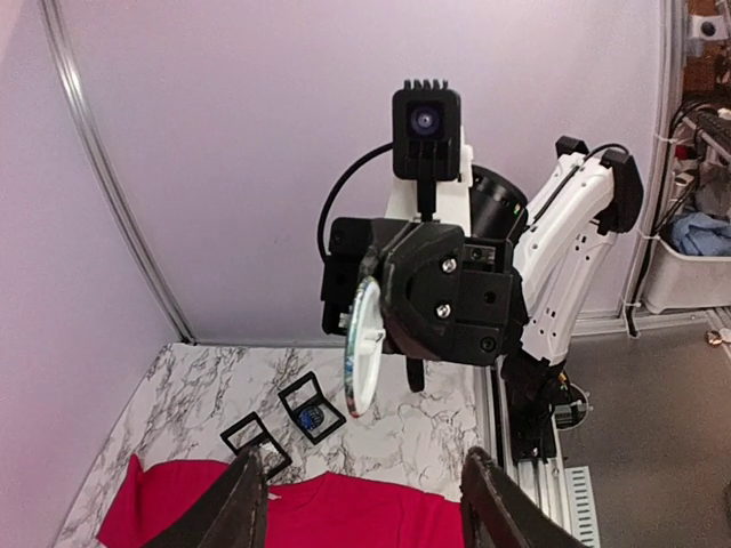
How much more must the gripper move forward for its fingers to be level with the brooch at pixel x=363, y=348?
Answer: 2.9 centimetres
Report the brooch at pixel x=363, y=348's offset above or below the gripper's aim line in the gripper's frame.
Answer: 1.9 centimetres up
